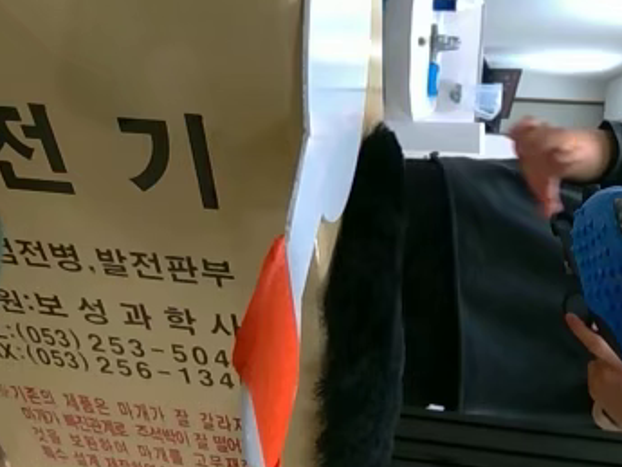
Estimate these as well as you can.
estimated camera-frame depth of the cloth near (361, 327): 14.7 cm
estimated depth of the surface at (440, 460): 80.8 cm
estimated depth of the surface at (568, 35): 281.8 cm
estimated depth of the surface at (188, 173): 11.7 cm
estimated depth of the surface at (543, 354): 97.9 cm
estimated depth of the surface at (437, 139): 230.3 cm
